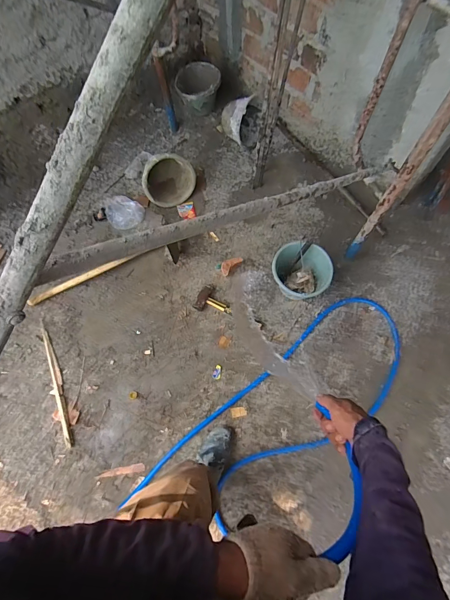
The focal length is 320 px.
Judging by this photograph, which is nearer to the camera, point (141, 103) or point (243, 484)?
point (243, 484)

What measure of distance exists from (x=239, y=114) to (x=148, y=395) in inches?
56.21

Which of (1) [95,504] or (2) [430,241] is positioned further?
(2) [430,241]

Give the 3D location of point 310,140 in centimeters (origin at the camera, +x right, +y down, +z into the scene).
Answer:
(46.0, -86.3, 174.1)

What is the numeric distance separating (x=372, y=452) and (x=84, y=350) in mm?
1262

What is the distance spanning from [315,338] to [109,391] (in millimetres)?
898

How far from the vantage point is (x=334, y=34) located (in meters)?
1.304

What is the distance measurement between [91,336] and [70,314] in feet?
0.547

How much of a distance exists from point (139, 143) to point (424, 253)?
1623mm

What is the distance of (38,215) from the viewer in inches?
7.95

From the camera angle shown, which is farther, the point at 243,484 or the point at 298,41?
the point at 298,41

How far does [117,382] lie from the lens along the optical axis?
1361mm

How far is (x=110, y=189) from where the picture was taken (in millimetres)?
1738

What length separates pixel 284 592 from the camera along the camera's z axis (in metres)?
0.333

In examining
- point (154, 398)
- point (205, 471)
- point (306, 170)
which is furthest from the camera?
point (306, 170)

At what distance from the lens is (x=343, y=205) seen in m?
1.601

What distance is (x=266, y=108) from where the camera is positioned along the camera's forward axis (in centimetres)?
132.5

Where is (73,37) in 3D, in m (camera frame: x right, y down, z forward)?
(-0.687, -1.189, 1.454)

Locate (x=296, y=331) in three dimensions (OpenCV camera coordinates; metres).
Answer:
(0.304, 0.133, 1.379)

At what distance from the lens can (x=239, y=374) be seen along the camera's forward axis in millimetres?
1349

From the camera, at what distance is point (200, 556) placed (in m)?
0.342

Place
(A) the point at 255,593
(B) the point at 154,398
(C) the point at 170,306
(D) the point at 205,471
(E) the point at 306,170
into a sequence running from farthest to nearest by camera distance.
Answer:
1. (E) the point at 306,170
2. (C) the point at 170,306
3. (B) the point at 154,398
4. (D) the point at 205,471
5. (A) the point at 255,593

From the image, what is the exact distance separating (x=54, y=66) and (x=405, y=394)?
2109 millimetres
